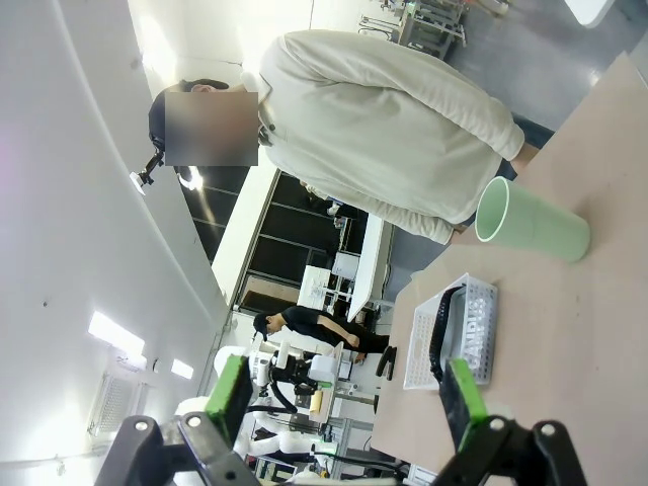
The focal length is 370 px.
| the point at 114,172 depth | 2.09 m |
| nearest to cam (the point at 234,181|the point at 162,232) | the point at 162,232 |
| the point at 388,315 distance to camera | 3.39 m |
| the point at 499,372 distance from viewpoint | 0.57 m |
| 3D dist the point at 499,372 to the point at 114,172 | 2.38 m |
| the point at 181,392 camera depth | 4.09 m |
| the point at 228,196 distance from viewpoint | 5.52 m |
